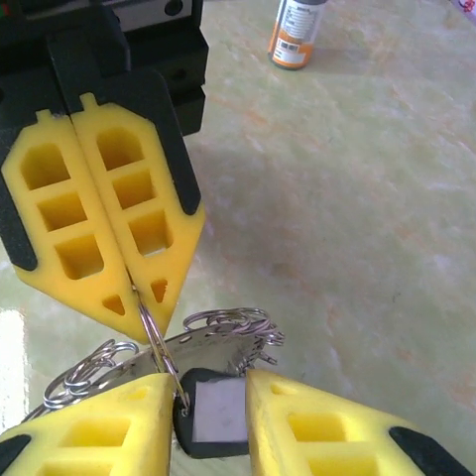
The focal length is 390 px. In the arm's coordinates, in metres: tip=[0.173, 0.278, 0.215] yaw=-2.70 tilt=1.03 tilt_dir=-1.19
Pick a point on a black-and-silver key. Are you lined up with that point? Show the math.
Black-and-silver key: at (214, 412)
Spot straight below the gripper: (209, 390)
Gap right in the image ≈ 0.001 m
Gap up in the image ≈ -0.005 m
Image right, in the arm's axes = (cos(yaw), sin(yaw)) = (cos(-2.70), sin(-2.70)) = (-0.904, -0.427)
Image up, in the arm's axes = (-sin(yaw), cos(yaw)) = (0.427, -0.904)
Move = gap right × image right + gap up × image up = 0.001 × (-0.904, -0.427) + (-0.005) × (0.427, -0.904) = (-0.003, 0.004) m
Goal = tip + move = (0.173, 0.278) + (-0.003, 0.004) = (0.170, 0.282) m
Length of the move = √((-0.003)² + 0.004²) = 0.005 m
Lined up (within 0.02 m)? 0.005 < 0.02, so yes
